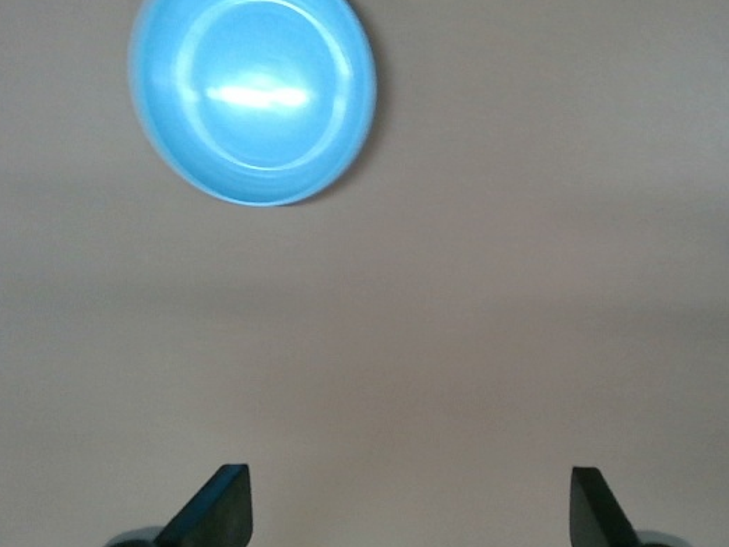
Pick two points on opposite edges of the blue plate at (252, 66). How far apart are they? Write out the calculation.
Physical span ~ 20.4 cm
Edge pixels: (130, 78), (374, 78)
Span in pixels = 374 - 130 = 244 px
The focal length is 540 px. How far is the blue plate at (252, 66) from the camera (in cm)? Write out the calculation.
Distance from the camera = focal length * physical span / span in pixels = 540 * 20.4 / 244 = 45.1 cm
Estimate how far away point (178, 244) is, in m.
0.503
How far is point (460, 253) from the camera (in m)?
0.494
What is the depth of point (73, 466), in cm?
57.3
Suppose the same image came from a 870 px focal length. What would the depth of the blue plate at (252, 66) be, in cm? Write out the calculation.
Distance from the camera = focal length * physical span / span in pixels = 870 * 20.4 / 244 = 72.7 cm
